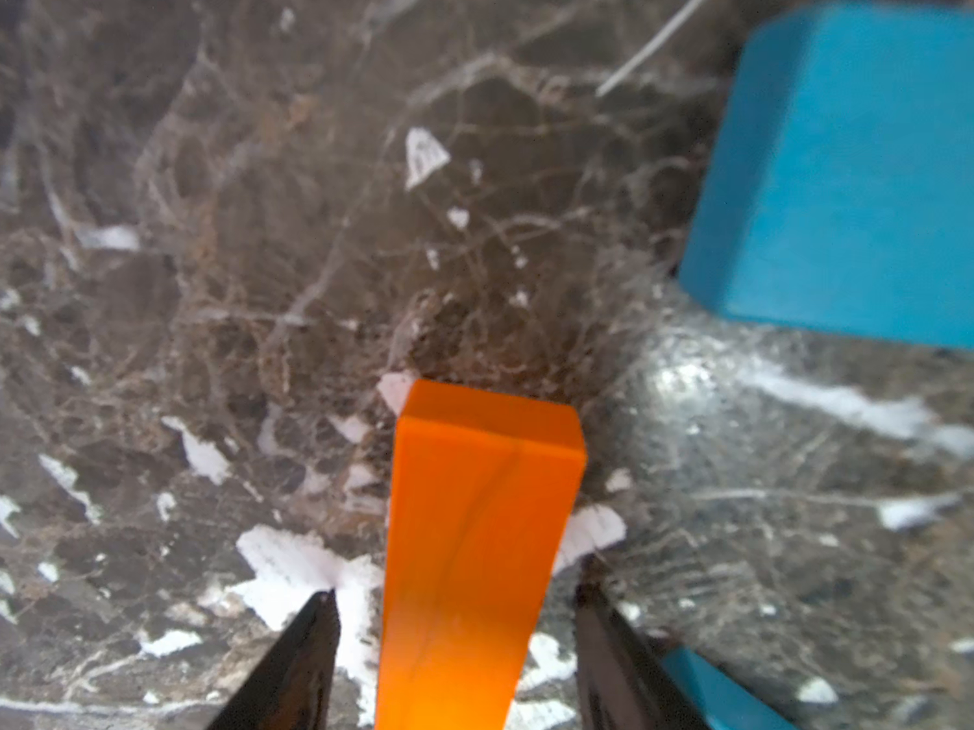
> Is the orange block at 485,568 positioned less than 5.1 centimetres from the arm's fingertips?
yes
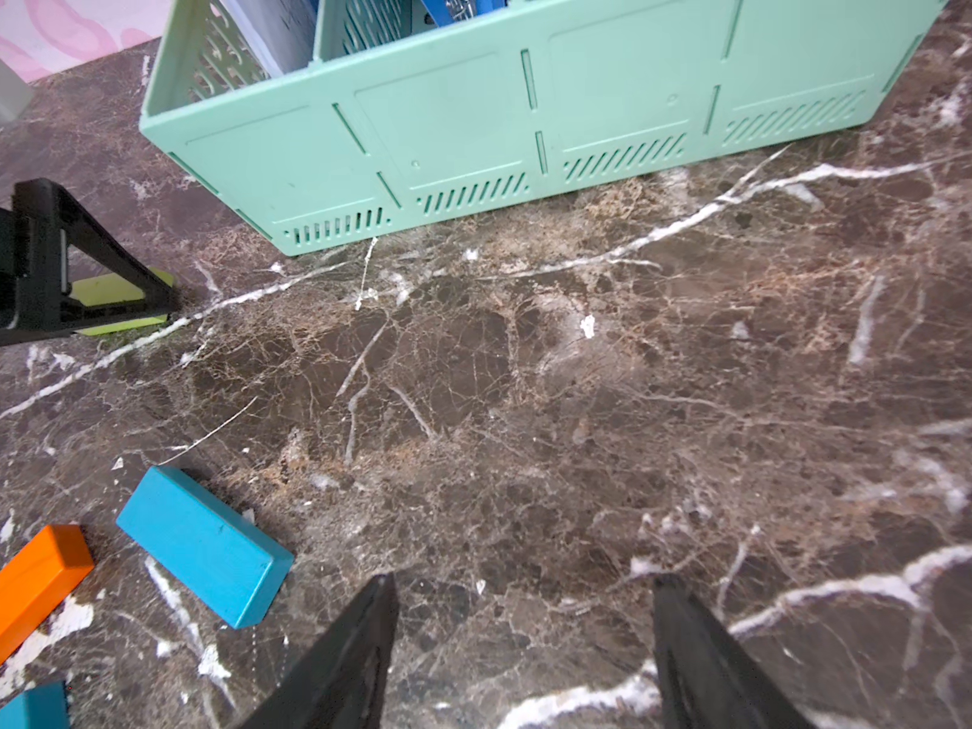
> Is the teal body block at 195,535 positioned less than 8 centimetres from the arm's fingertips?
no
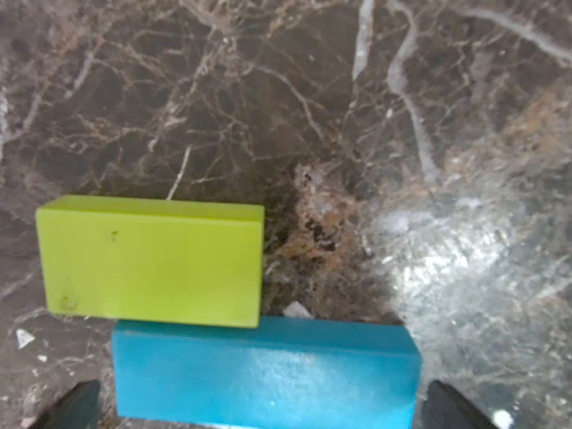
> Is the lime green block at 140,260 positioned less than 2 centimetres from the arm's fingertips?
no
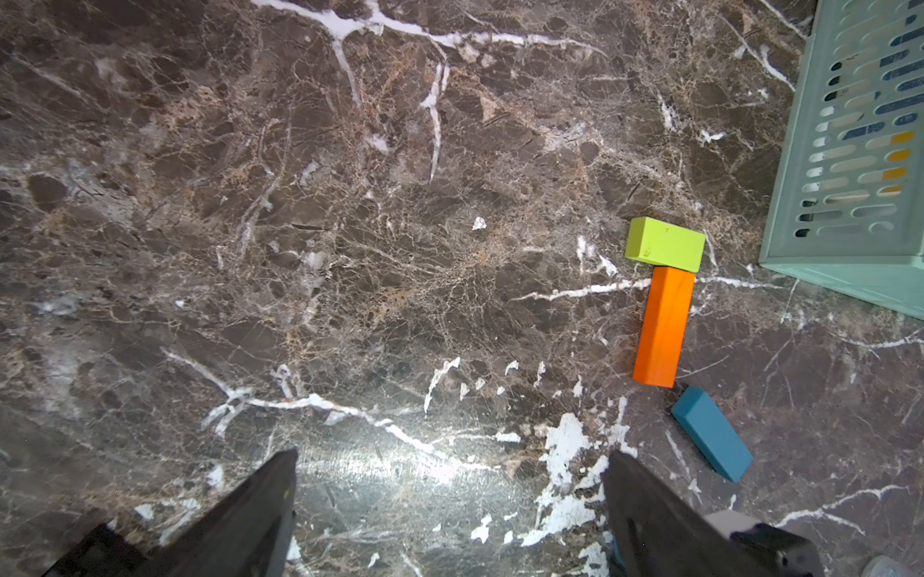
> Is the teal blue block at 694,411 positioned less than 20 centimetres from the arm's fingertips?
no
